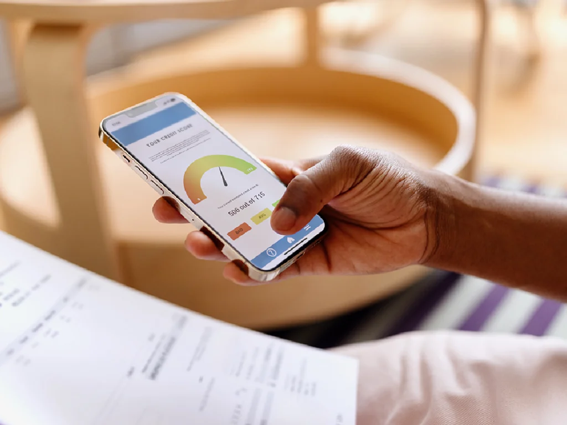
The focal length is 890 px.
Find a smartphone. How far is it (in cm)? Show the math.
Pixel: (209, 181)
Edge pixels: (124, 110), (298, 258)
Span in the image = √((298 - 124)² + (258 - 110)²) = 228 px
True span ≈ 13.2 cm
Distance = focal length × true span / span in the image = 890 × 13.2 / 228 = 51.5 cm
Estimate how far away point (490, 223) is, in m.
0.546
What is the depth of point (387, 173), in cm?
51.8
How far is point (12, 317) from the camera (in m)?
0.474
